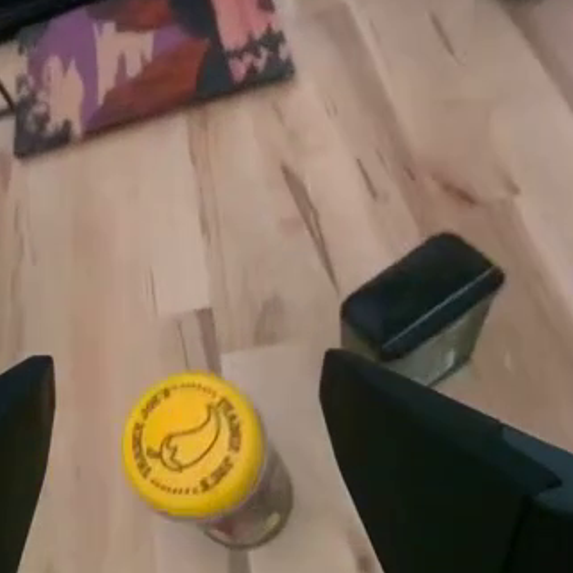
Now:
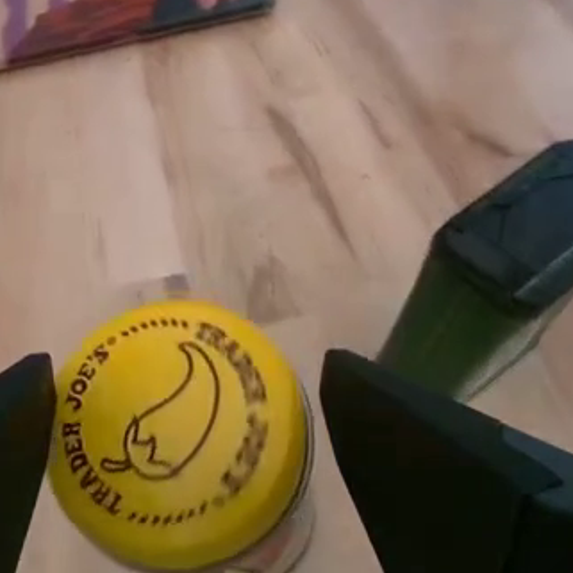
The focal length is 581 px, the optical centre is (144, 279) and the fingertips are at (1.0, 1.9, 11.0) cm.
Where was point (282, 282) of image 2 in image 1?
[282, 314]
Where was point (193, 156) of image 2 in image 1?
[223, 209]
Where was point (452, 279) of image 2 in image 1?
[353, 333]
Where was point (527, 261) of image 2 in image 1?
[394, 324]
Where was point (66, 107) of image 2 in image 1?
[129, 170]
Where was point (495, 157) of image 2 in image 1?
[463, 204]
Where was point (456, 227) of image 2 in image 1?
[355, 300]
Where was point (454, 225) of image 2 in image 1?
[354, 299]
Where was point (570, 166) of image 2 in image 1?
[436, 255]
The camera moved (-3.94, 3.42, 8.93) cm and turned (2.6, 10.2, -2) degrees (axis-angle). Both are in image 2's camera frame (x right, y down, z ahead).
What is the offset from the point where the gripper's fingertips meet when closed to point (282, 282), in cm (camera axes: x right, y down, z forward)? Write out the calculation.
Match in image 1: (282, 314)
Lens distortion: small
With the camera's turn undone = (282, 314) rotated by (-2.6, -10.2, 2) degrees = (175, 342)
Disparity in x = 175 - 282 = -107 px
Pixels from centre = 175 - 144 = 31 px
Depth = (focal length * move right - pixels from centre * move ahead) / disparity = (581 * (-3.94) - 31 * 8.93) / (-107) = (-2289.14 - 276.83) / (-107) = -2565.97 / (-107) = 24.0 cm
Right of the camera = (x - centre x) * depth / focal length = (282 - 144) * 24.0 / 581 = 5.7 cm
Down from the camera = (y - centre y) * depth / focal length = (282 - 279) * 24.0 / 581 = 0.1 cm
From the fingertips = (right, down, depth) - fingertips = (5.7, 0.1, 24.0) - (1.0, 1.9, 11.0) = (4.7, -1.8, 13.0) cm
Between the fingers? no
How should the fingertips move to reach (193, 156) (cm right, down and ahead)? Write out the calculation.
Match in image 1: (223, 209)
Lens distortion: small
With the camera's turn undone = (223, 209) rotated by (-2.6, -10.2, 2) degrees = (121, 237)
Disparity in y = 237 - 156 = 81 px
Pixels from centre = 237 - 279 = -42 px
Depth = (focal length * move down - pixels from centre * move ahead) / disparity = (581 * 3.42 - (-42) * 8.93) / 81 = (1987.02 - (-375.06)) / 81 = 2362.08 / 81 = 29.2 cm
Right of the camera = (x - centre x) * depth / focal length = (193 - 144) * 29.2 / 581 = 2.5 cm
Down from the camera = (y - centre y) * depth / focal length = (156 - 279) * 29.2 / 581 = -6.2 cm
From the fingertips = (right, down, depth) - fingertips = (2.5, -6.2, 29.2) - (1.0, 1.9, 11.0) = (1.5, -8.1, 18.2) cm
Between the fingers? no
